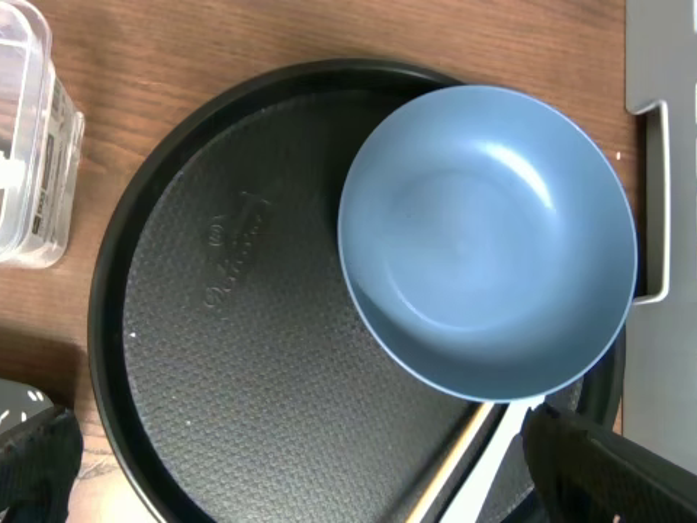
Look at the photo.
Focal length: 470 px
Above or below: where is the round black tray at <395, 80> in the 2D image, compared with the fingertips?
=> above
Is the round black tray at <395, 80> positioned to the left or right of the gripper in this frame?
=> right
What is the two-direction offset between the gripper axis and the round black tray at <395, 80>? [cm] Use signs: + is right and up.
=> [6.6, 4.0]
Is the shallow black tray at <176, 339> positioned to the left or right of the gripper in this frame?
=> left
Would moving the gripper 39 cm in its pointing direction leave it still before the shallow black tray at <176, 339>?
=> no
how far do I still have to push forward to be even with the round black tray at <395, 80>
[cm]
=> 29.1
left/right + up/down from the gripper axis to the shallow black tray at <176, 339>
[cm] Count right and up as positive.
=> [-8.2, -10.8]
